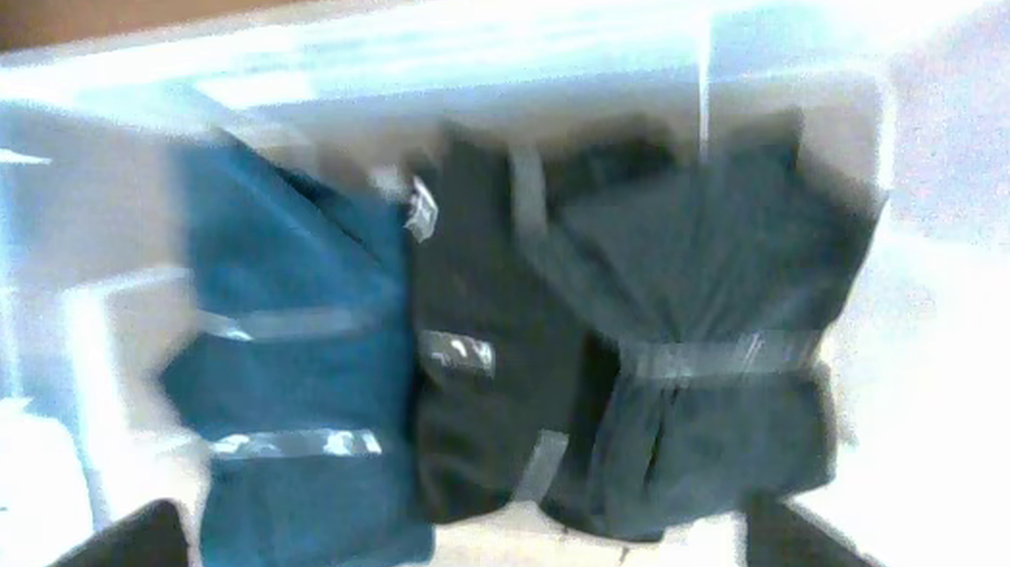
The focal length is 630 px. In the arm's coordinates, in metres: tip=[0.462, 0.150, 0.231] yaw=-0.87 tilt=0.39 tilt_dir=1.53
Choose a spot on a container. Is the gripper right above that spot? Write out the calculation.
Container: pixel (941, 500)
Going straight down, the gripper lands at: (562, 320)
Offset right in the picture ≈ 0.171 m
Offset up in the picture ≈ -0.087 m
Picture right, in the arm's axes = (cos(yaw), sin(yaw)) = (cos(-0.87), sin(-0.87)) = (0.645, -0.764)
Picture up, in the arm's axes = (-sin(yaw), cos(yaw)) = (0.764, 0.645)
Move = offset right · picture right + offset up · picture up = 0.171 · (0.645, -0.764) + (-0.087) · (0.764, 0.645) = (0.044, -0.187) m
New position = tip + move = (0.462, 0.150) + (0.044, -0.187) = (0.506, -0.037) m
Length of the move = √(0.044² + (-0.187)²) = 0.192 m
Lined up (within 0.02 m)? 0.192 ≥ 0.02, so no
